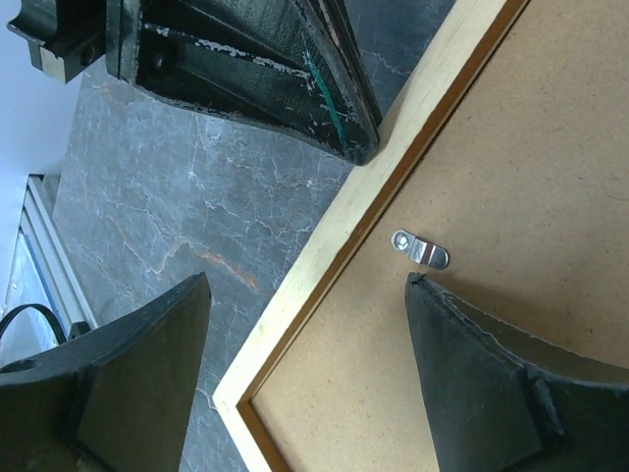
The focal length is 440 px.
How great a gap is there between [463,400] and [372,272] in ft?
0.249

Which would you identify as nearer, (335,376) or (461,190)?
(461,190)

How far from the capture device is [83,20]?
11.6 cm

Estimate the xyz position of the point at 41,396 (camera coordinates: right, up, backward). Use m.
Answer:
(-0.035, -0.021, -0.057)

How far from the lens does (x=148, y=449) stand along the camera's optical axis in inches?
3.64

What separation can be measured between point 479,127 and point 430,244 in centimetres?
4.0

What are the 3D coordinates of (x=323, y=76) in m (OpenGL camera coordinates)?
(0.003, 0.047, -0.129)

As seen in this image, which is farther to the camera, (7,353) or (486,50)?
(7,353)

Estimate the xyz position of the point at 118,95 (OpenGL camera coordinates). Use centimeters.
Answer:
(-15.0, 10.8, -33.5)

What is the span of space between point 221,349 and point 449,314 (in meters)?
0.176

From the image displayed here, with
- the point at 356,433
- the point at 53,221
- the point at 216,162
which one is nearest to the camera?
the point at 356,433

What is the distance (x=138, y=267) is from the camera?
12.62 inches

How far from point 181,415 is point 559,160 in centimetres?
12.4

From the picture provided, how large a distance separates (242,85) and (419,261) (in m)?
0.083

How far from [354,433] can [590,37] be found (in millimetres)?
155

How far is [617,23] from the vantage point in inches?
4.40

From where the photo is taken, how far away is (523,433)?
0.068m

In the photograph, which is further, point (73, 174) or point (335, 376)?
point (73, 174)

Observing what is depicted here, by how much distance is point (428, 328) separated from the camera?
0.396 ft

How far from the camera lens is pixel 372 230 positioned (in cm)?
16.7

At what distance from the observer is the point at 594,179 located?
0.117m

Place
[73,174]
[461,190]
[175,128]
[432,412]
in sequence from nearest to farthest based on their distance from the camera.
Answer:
[432,412] < [461,190] < [175,128] < [73,174]

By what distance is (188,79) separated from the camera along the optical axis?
139 mm
